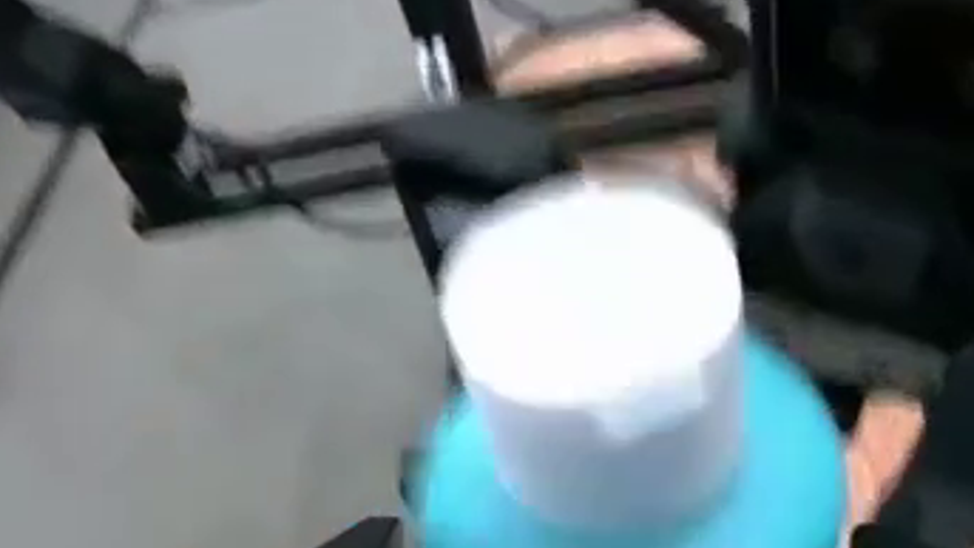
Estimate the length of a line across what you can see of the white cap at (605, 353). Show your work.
Physical span: about 2.5 cm
Edge pixels: (455, 353), (739, 353)
Span in the image = 739 - 455 = 284 px
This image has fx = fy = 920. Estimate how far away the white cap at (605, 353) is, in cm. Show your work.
Distance from the camera = focal length * physical span / span in the image = 920 * 2.5 / 284 = 8.1 cm
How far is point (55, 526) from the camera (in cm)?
173.2
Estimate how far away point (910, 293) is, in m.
0.162
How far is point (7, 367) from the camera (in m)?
2.069
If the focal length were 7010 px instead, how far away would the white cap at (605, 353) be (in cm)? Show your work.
Distance from the camera = focal length * physical span / span in the image = 7010 * 2.5 / 284 = 61.7 cm
